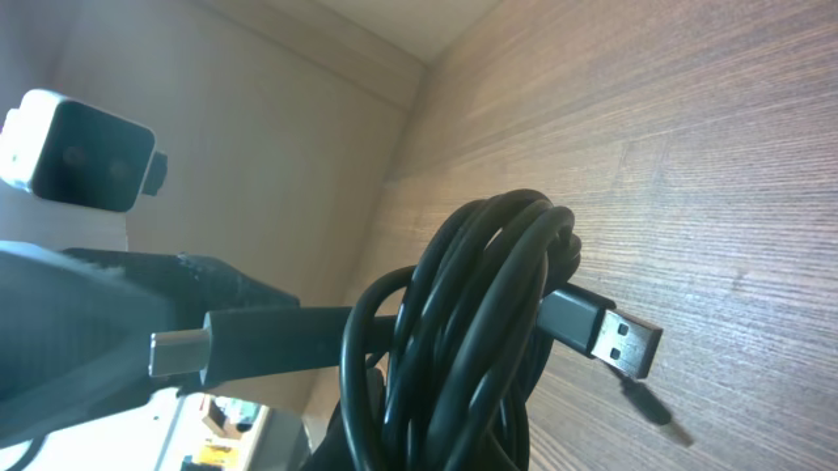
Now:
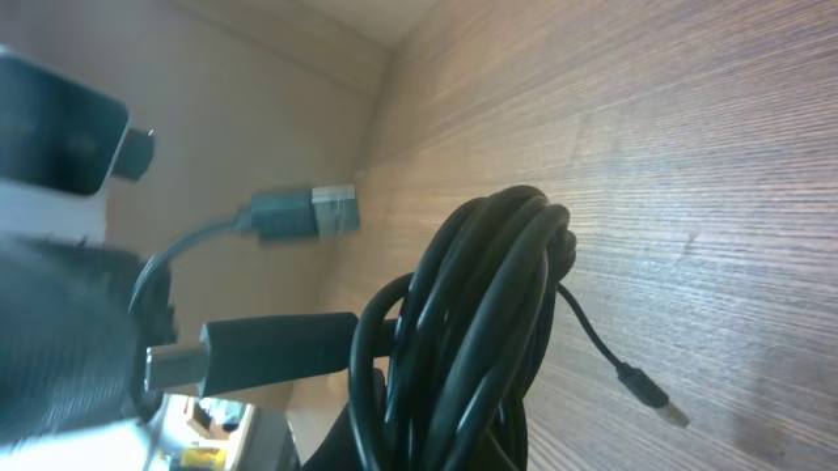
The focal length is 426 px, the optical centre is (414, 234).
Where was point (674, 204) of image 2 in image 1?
[723, 239]
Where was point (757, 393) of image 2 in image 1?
[811, 440]
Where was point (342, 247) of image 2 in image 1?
[368, 257]
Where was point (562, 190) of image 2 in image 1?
[602, 216]
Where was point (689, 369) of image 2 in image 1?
[735, 409]
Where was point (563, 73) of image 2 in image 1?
[607, 99]
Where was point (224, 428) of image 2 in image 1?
[238, 428]
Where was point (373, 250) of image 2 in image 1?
[401, 262]
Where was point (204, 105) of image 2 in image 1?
[244, 111]
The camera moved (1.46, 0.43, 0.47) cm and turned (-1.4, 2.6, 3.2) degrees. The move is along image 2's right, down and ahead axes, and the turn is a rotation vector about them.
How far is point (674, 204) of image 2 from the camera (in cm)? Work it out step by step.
Match in image 1: (723, 239)
Lens distortion: small
With the camera's turn undone = (723, 239) rotated by (1.4, -2.6, -3.2) degrees = (694, 212)
Parallax in x = 694 - 674 = 20 px
Pixels from centre = 694 - 414 = 280 px
Depth = (focal length * move right - pixels from centre * move ahead) / parallax = (426 * 1.46 - 280 * 0.47) / 20 = (621.96 - 131.6) / 20 = 490.36 / 20 = 24.5 cm
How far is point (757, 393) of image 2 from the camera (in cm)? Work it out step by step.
Match in image 1: (811, 440)
Lens distortion: small
With the camera's turn undone = (811, 440) rotated by (1.4, -2.6, -3.2) degrees = (782, 399)
Parallax in x = 782 - 757 = 25 px
Pixels from centre = 782 - 414 = 368 px
Depth = (focal length * move right - pixels from centre * move ahead) / parallax = (426 * 1.46 - 368 * 0.47) / 25 = (621.96 - 172.96) / 25 = 449 / 25 = 18.0 cm
